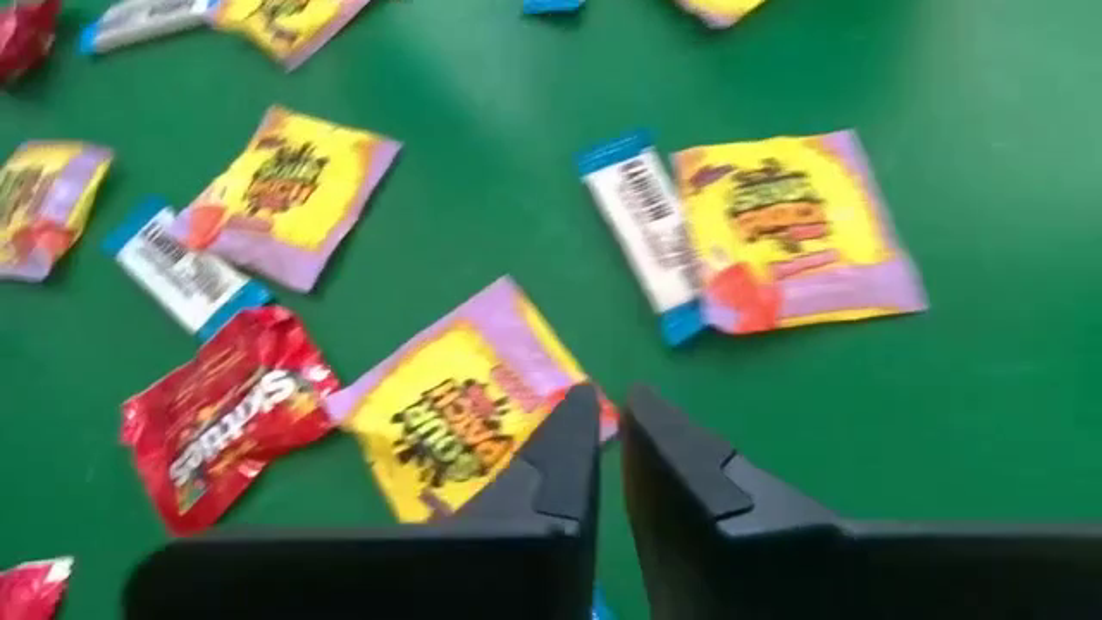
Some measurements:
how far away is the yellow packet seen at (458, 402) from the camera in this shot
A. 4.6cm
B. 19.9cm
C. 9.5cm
B.
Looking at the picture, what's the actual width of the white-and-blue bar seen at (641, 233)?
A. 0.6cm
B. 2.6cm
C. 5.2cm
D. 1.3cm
B.
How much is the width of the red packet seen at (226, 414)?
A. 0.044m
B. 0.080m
B.
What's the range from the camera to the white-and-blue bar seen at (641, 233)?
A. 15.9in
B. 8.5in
B.
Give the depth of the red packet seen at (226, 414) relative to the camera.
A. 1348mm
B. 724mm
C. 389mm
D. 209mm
D.
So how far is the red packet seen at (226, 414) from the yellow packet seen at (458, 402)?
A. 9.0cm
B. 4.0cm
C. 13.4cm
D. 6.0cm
A.
